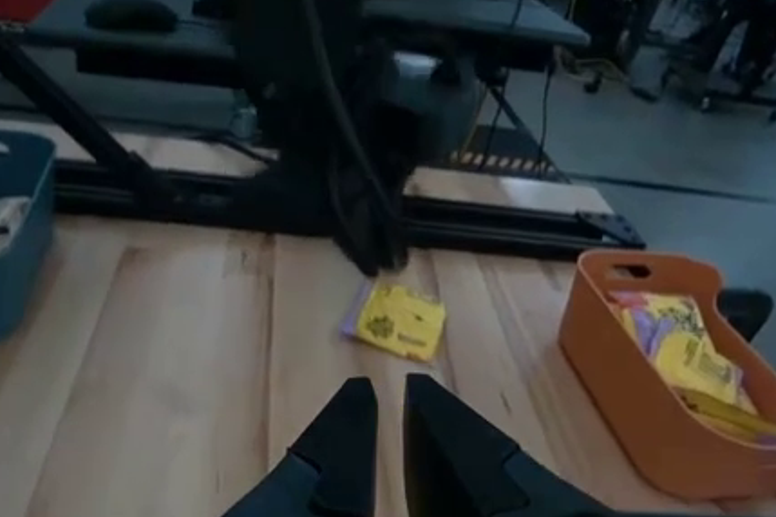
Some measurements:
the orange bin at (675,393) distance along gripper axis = 23.2 cm
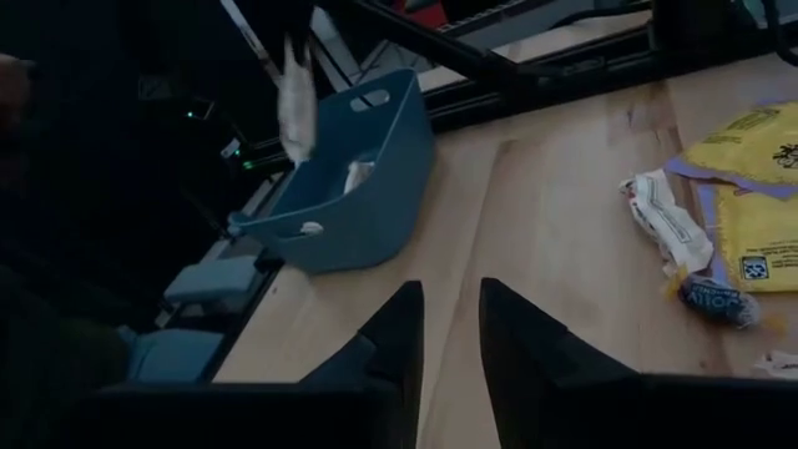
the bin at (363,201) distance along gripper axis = 17.6 cm
